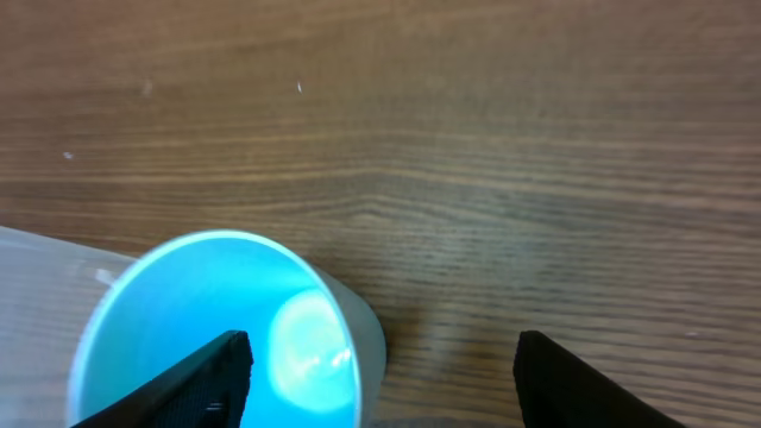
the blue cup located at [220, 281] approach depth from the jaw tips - 3.4 cm
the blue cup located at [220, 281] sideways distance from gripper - left by 5.2 cm
